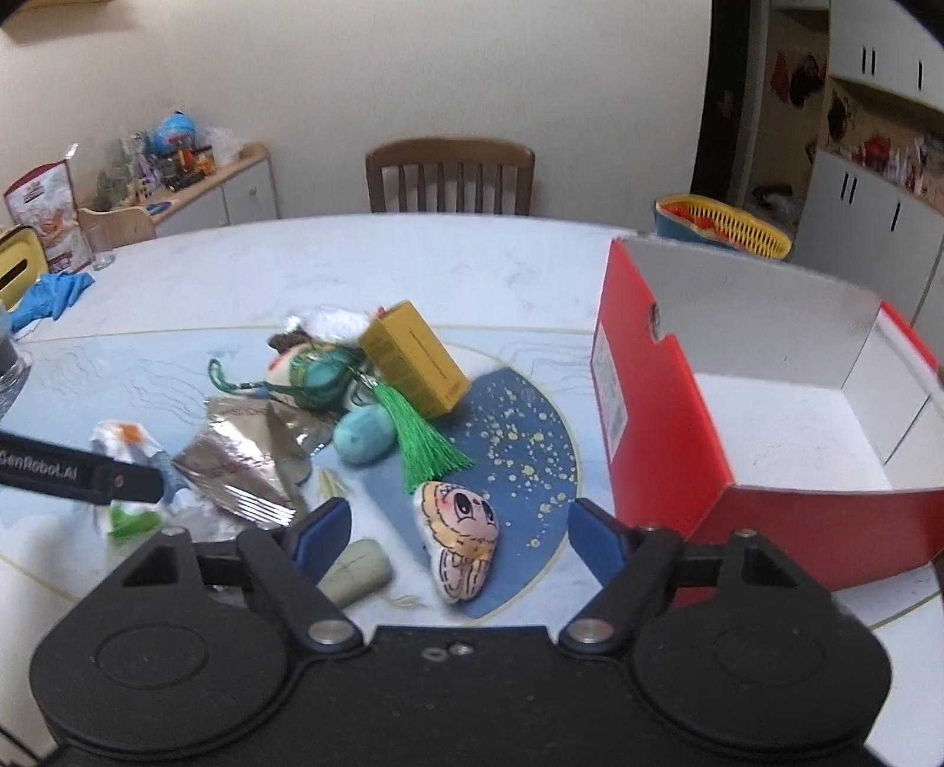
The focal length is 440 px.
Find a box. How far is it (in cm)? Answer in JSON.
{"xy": [398, 342], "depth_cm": 26.2}
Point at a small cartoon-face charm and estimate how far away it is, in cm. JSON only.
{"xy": [457, 523], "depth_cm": 19.6}
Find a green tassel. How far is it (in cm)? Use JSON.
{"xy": [430, 456], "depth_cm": 26.3}
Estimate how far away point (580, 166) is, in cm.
113.2
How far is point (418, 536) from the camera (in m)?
0.232
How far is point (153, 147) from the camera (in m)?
0.882
